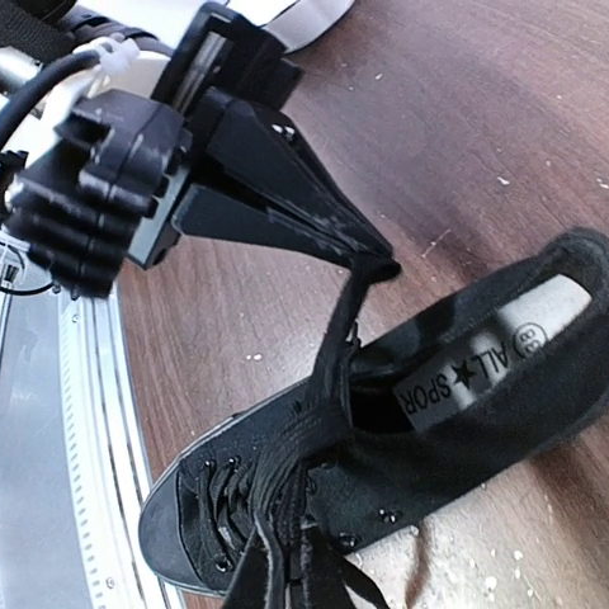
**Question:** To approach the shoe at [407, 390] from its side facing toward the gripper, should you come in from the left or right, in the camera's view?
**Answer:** Left

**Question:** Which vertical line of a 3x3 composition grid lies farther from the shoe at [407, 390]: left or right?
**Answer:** Left

